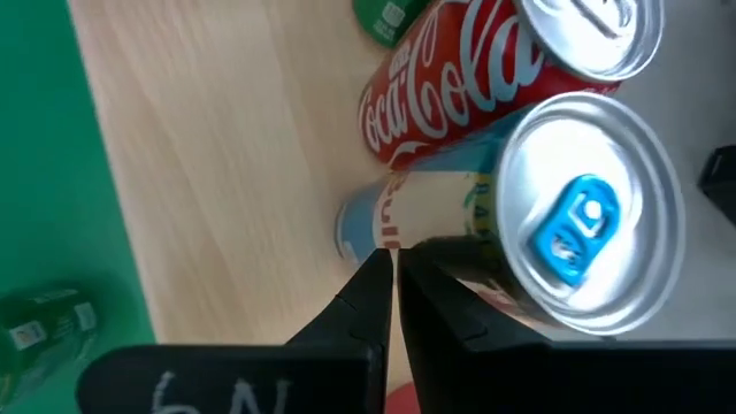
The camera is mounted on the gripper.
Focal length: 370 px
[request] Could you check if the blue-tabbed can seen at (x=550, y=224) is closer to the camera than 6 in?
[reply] Yes.
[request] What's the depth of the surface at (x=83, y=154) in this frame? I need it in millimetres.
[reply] Somewhere near 290 mm.
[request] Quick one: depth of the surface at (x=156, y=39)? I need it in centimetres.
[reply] About 18.0 cm from the camera.
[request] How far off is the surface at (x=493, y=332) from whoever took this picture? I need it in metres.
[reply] 0.061 m.
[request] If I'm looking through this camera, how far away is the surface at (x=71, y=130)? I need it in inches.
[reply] 11.4 in.
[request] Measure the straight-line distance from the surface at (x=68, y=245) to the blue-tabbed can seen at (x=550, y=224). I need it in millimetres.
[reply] About 334 mm, straight-line.
